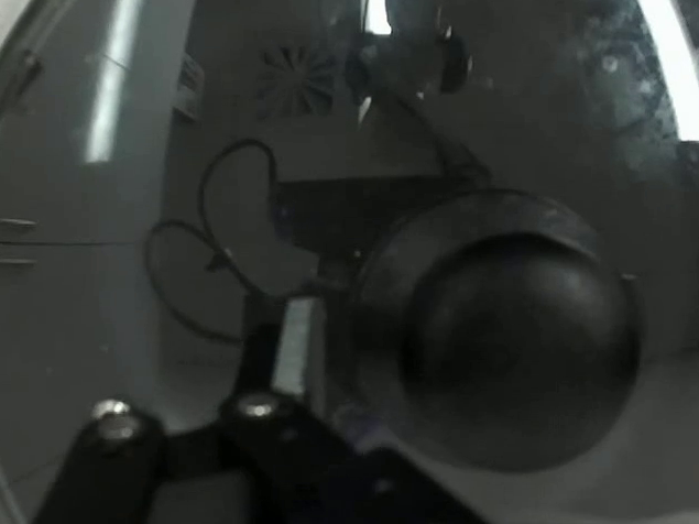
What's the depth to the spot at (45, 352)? About 19.6 centimetres
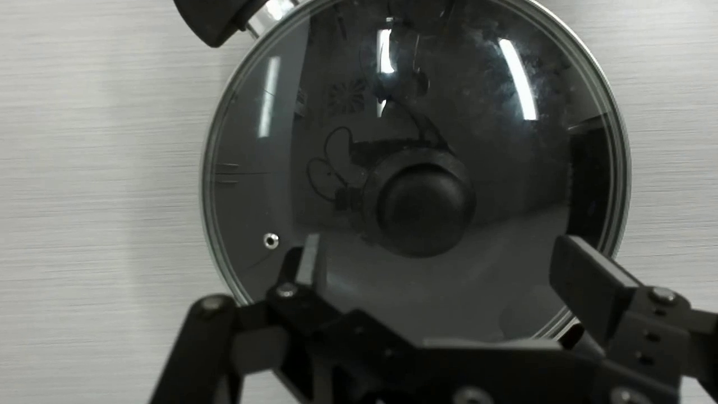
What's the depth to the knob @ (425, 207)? About 20.6 centimetres
